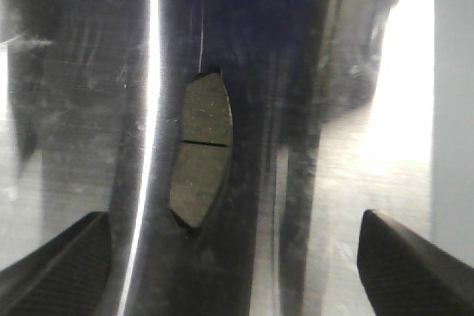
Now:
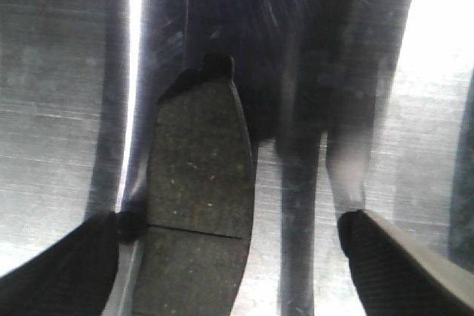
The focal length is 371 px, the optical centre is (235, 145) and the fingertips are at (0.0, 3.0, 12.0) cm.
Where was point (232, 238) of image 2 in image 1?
[220, 145]
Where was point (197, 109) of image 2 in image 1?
[204, 85]
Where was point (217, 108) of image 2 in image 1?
[213, 84]
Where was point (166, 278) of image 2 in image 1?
[188, 166]
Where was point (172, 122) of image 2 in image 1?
[193, 91]
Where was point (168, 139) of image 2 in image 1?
[191, 98]
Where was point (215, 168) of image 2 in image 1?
[212, 111]
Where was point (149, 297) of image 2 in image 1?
[179, 176]
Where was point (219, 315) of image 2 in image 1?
[214, 184]
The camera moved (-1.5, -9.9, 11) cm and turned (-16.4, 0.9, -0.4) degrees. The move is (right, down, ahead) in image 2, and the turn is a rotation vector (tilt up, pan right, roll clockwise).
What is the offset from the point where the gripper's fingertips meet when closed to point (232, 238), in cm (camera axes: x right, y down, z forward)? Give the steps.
Match in image 1: (220, 145)
Lens distortion: small
With the camera's turn undone = (220, 145) rotated by (16.4, -0.9, 0.4) degrees = (214, 36)
Parallax in y = 36 - 238 = -202 px
Pixels from centre = 36 - 145 = -109 px
Depth = (focal length × move down - pixels from centre × move ahead) / parallax = (371 × (-9.9) - (-109) × 11) / (-202) = (-3672.9 - (-1199)) / (-202) = -2473.9 / (-202) = 12.2 cm
Right of the camera = (x - centre x) × depth / focal length = (232 - 235) × 12.2 / 371 = -0.1 cm
Down from the camera = (y - centre y) × depth / focal length = (238 - 145) × 12.2 / 371 = 3.1 cm
From the fingertips = (right, down, depth) - fingertips = (-0.1, 3.1, 12.2) - (0.0, 3.0, 12.0) = (-0.1, 0.1, 0.2) cm
Is that point where the fingertips would close? yes
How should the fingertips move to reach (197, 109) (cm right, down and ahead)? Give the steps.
Match in image 1: (204, 85)
Lens distortion: small
With the camera's turn undone = (204, 85) rotated by (16.4, -0.9, 0.4) degrees = (196, -33)
Parallax in y = -33 - 109 = -142 px
Pixels from centre = -33 - 145 = -178 px
Depth = (focal length × move down - pixels from centre × move ahead) / parallax = (371 × (-9.9) - (-178) × 11) / (-142) = (-3672.9 - (-1958)) / (-142) = -1714.9 / (-142) = 12.1 cm
Right of the camera = (x - centre x) × depth / focal length = (197 - 235) × 12.1 / 371 = -1.2 cm
Down from the camera = (y - centre y) × depth / focal length = (109 - 145) × 12.1 / 371 = -1.2 cm
From the fingertips = (right, down, depth) - fingertips = (-1.2, -1.2, 12.1) - (0.0, 3.0, 12.0) = (-1.2, -4.2, 0.1) cm
Is that point where the fingertips would close? no
